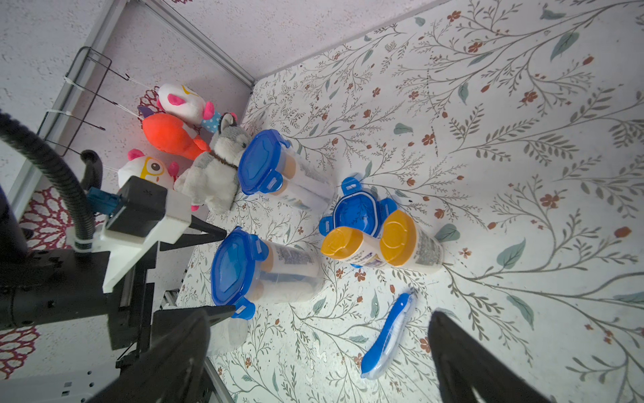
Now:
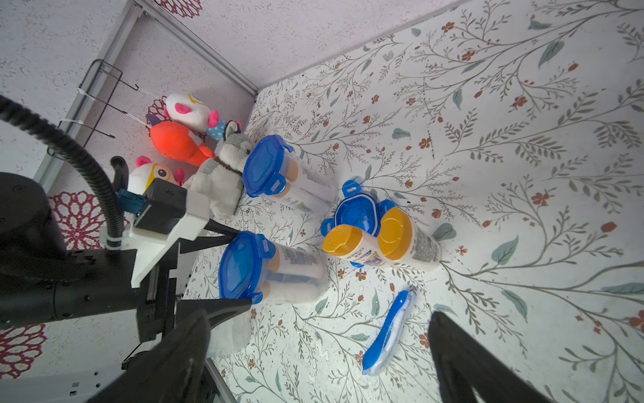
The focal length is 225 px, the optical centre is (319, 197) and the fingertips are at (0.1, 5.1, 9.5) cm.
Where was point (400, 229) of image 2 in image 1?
[404, 234]
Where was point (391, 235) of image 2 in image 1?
[395, 240]
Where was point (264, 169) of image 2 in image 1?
[260, 166]
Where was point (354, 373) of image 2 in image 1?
[352, 376]
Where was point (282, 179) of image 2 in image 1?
[278, 177]
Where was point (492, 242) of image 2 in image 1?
[497, 245]
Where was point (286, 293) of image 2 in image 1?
[282, 293]
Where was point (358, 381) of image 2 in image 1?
[356, 384]
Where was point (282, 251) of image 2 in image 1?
[276, 251]
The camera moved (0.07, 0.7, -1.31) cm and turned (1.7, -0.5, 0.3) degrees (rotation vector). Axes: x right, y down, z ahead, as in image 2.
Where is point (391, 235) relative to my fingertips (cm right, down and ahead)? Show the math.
In image 1: (395, 240)
Lens distortion: small
With the camera's turn undone = (395, 240) rotated by (-1.7, 0.5, -0.3) degrees = (398, 247)
Disparity in y = 247 - 235 = 12 px
Pixels from centre = 247 - 197 = 50 px
Depth = (focal length * move down - pixels from centre * move ahead) / disparity = (225 * 0.7 - 50 * (-1.31)) / 12 = (157.5 - (-65.5)) / 12 = 223 / 12 = 18.6 cm
Right of the camera ≈ 6.0 cm
Down from the camera ≈ 2.9 cm
From the fingertips = (right, down, depth) - fingertips = (6.0, 2.9, 18.6) - (0.1, 5.1, 9.5) = (5.9, -2.2, 9.1) cm
If I closed now, would that point be between the fingertips? no
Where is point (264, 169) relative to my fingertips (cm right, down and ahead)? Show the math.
In image 1: (260, 166)
Lens distortion: small
With the camera's turn undone = (260, 166) rotated by (-1.7, 0.5, -0.3) degrees = (262, 173)
Disparity in y = 173 - 169 = 4 px, too small to triangulate
Depth by eye ≈ 31.2 cm
Right of the camera ≈ -7.6 cm
Down from the camera ≈ -3.6 cm
From the fingertips = (right, down, depth) - fingertips = (-7.6, -3.6, 31.2) - (0.1, 5.1, 9.5) = (-7.7, -8.7, 21.7) cm
If I closed now, would that point be between the fingertips? no
